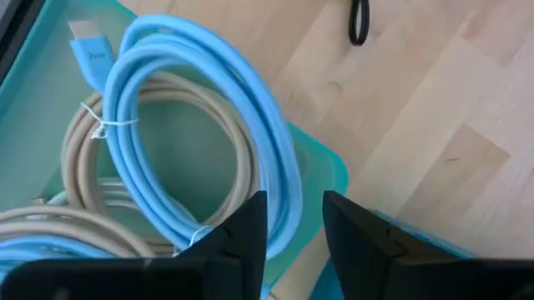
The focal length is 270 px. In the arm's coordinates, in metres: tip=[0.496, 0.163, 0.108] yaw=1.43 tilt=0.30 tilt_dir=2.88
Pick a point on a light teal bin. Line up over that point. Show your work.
Light teal bin: pixel (45, 90)
Spot straight below the gripper: (288, 189)
Error right in the image ≈ -0.177 m
Error up in the image ≈ 0.063 m
Image right, in the arm's axes = (cos(yaw), sin(yaw)) = (cos(1.43), sin(1.43)) = (0.140, 0.990)
Image up, in the arm's axes = (-sin(yaw), cos(yaw)) = (-0.990, 0.140)
Move = error right · image right + error up · image up = -0.177 · (0.140, 0.990) + 0.063 · (-0.990, 0.140) = (-0.087, -0.166) m
Target = tip + move = (0.496, 0.163) + (-0.087, -0.166) = (0.409, -0.003) m
Length of the move = √((-0.087)² + (-0.166)²) = 0.187 m
Lined up already (within 0.02 m)? 0.187 ≥ 0.02, so no
